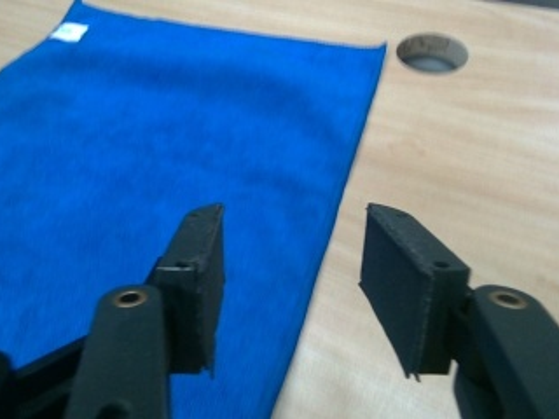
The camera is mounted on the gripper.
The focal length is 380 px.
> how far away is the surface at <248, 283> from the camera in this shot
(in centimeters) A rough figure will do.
19cm.
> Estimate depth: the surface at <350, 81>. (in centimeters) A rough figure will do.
27cm.
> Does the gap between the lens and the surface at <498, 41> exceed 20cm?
Yes.
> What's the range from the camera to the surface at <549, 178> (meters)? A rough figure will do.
0.21m.
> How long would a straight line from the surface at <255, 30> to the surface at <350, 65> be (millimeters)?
91mm.
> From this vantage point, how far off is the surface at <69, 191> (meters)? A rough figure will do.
0.23m.
